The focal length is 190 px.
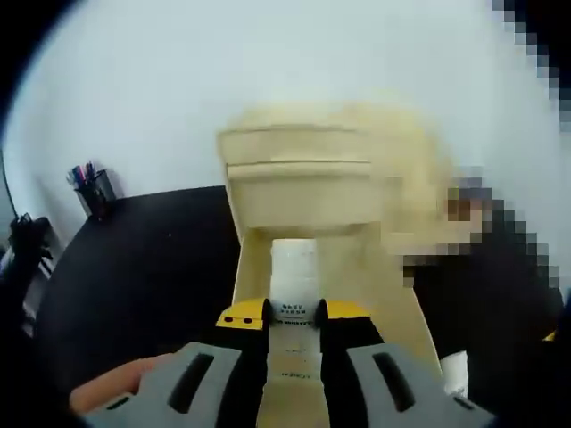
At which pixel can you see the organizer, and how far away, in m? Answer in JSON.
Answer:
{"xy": [299, 178], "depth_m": 0.121}

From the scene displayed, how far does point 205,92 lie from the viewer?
0.784 ft

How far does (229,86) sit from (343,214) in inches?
10.38

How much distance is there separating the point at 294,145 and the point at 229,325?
10.3cm

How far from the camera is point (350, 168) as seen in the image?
116 mm

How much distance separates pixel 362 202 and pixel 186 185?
1.108 ft

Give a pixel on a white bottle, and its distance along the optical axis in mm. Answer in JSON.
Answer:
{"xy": [294, 290], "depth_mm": 106}

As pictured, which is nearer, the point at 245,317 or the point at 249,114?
the point at 245,317

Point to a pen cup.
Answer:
(92,190)

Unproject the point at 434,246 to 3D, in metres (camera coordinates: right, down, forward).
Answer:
(0.178, 0.039, 0.178)

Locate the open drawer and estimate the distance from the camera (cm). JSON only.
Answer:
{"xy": [254, 267], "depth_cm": 14.2}

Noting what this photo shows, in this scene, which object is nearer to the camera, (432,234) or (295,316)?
(295,316)

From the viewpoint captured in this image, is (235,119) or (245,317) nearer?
(245,317)

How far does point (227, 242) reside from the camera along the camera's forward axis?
0.745ft

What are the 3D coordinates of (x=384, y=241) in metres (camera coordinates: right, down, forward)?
(0.095, 0.026, 0.169)

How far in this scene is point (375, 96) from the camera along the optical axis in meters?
0.26

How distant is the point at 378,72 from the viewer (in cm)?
23.3

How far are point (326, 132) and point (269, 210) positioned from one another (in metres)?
0.07

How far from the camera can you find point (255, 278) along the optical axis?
0.451 ft

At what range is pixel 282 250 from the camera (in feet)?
0.40

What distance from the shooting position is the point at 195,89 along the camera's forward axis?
0.764 ft
